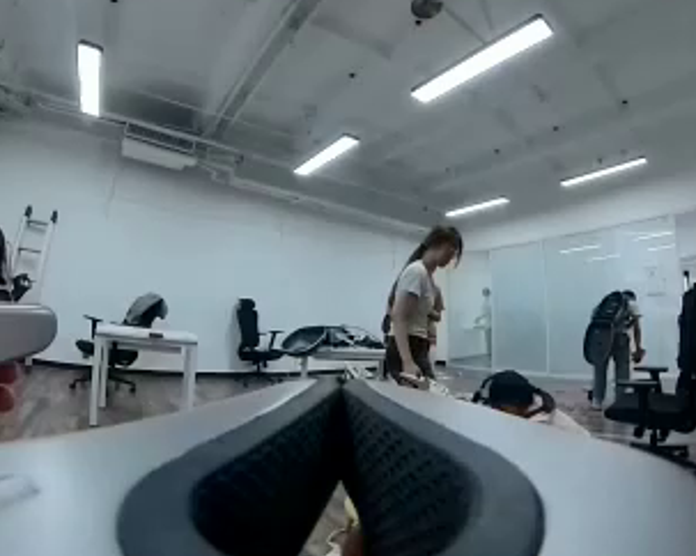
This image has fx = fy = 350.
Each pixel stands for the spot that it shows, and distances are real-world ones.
Pixel (276,203) and pixel (531,161) sit about 7.73 metres from each other.
The range from the camera to pixel (276,203) is 10.50 metres.
In this image, the depth of pixel (623,63) is roughly 4.93 metres.
From where the picture was taken, pixel (577,237) is about 9.11 metres away.
From the look of it, pixel (285,288) is 10.43 metres from the camera.
